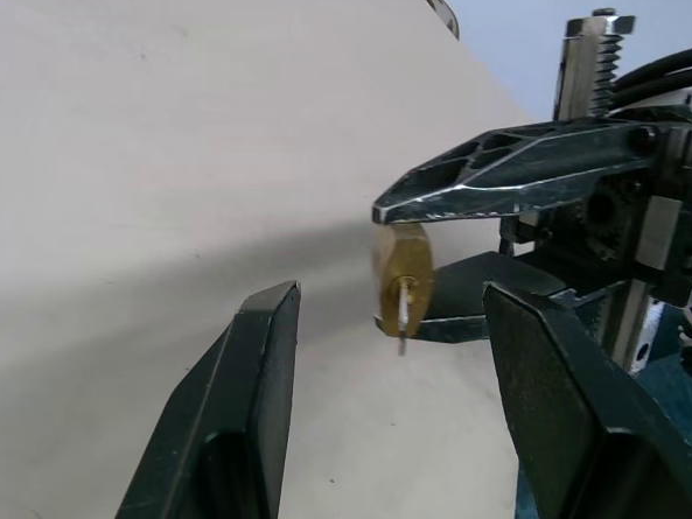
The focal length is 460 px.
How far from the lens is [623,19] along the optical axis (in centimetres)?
12.0

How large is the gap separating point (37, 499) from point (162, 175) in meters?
0.12

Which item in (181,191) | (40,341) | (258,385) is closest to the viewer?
(258,385)

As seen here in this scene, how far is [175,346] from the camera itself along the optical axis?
0.17 m

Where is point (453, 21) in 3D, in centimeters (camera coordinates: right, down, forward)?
(13.5, -29.9, 57.9)

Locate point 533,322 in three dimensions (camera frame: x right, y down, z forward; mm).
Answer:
(33, 11, 79)

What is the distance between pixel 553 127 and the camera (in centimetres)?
11.2

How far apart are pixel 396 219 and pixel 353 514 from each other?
141 millimetres

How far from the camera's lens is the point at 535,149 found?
9.8cm

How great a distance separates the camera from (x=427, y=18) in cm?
49.1

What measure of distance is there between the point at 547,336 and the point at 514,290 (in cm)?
2.3

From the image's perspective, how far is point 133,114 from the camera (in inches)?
7.85

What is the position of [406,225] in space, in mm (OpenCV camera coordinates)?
(13, -7, 96)

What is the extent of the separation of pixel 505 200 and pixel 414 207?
20 millimetres

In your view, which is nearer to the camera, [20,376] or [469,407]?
[20,376]

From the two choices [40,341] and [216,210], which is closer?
[40,341]

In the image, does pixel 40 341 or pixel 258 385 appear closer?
pixel 258 385

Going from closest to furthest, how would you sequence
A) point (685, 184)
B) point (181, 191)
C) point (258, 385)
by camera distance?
point (258, 385) → point (685, 184) → point (181, 191)

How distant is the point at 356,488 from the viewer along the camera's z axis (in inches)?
7.35

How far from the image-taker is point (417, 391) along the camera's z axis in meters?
0.23

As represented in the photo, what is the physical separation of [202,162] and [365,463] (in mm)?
152

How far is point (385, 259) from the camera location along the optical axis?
0.309 ft

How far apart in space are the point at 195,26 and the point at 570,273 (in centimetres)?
22.6
